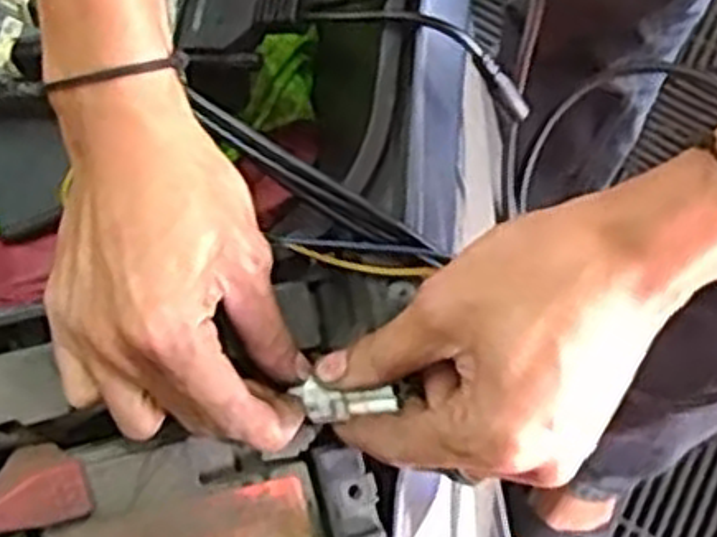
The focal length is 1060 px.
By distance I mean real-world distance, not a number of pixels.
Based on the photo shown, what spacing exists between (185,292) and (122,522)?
106 mm

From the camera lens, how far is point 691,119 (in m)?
1.265

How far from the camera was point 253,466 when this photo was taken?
16.86 inches

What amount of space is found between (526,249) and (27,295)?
0.260m

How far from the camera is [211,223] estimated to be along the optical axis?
378mm

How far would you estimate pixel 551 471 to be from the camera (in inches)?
14.65

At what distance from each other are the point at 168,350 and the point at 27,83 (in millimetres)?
171

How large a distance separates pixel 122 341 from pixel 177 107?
0.286 feet

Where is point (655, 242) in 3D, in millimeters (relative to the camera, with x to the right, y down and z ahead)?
(92, -9, 348)

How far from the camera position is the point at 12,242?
0.515 m

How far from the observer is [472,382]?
369mm

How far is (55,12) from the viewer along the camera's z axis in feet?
1.196

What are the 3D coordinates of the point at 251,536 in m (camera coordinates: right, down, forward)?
(-0.043, 0.105, 0.423)

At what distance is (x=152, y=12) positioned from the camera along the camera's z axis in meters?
0.371

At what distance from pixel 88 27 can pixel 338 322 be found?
0.172 meters

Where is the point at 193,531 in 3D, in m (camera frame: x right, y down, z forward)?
(-0.065, 0.103, 0.418)

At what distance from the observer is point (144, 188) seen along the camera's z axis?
14.53 inches

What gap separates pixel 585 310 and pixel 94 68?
18.6cm
